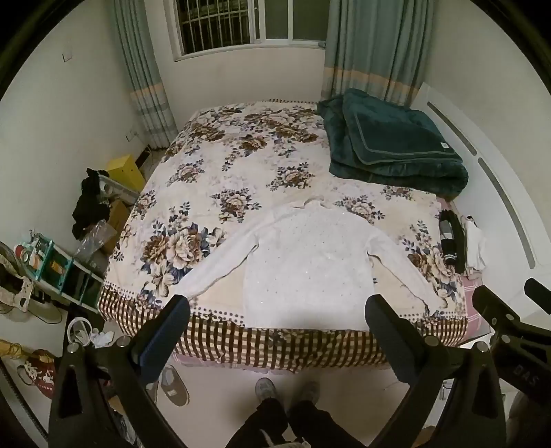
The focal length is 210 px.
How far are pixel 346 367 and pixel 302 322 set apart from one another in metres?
0.239

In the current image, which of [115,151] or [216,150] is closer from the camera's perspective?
[216,150]

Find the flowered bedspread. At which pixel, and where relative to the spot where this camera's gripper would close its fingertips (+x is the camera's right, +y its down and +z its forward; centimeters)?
(241, 165), offset (-19.1, -37.2, 92.4)

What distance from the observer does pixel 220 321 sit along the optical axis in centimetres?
63.9

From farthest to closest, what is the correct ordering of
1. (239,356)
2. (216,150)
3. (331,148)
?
(216,150)
(331,148)
(239,356)

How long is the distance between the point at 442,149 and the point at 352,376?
1.299 meters

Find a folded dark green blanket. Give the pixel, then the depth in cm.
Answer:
(393, 138), 82.5 cm

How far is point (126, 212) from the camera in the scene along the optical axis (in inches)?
53.78

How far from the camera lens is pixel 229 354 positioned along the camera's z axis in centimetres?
60.5

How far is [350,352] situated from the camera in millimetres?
574

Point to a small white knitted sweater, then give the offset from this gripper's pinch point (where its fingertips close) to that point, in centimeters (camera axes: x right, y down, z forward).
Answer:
(307, 262), offset (10.6, 8.2, 62.4)

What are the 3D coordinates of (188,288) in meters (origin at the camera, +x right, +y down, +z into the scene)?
(-0.326, 0.213, 0.696)

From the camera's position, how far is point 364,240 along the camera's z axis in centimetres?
80.2

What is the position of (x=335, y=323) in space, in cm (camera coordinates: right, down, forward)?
(18.8, 30.8, 62.6)

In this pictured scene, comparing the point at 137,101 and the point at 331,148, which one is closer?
the point at 331,148

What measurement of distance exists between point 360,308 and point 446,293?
0.438 m

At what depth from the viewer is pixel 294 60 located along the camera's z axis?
1.302 metres

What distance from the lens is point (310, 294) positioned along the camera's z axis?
27.06 inches

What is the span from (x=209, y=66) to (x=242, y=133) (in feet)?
2.994

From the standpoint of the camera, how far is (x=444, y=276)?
698 mm
